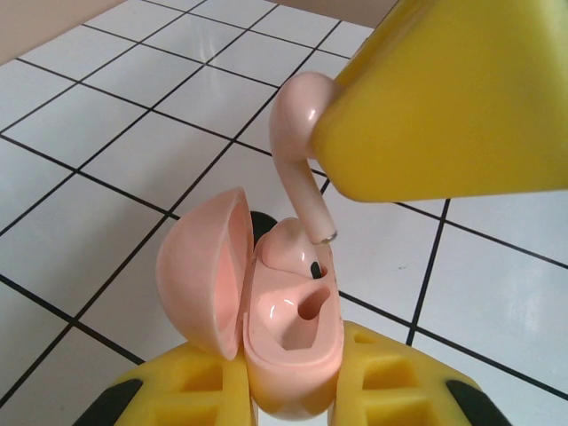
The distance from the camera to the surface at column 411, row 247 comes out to 271 millimetres.
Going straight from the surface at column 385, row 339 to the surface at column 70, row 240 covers 261 millimetres.
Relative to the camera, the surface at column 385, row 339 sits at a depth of 77 millimetres.
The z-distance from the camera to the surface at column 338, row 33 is 475 millimetres.
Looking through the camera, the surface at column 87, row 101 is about 366 millimetres away.
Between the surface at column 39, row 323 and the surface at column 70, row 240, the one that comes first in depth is the surface at column 39, row 323.
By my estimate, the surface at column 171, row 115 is 356 millimetres from the camera.
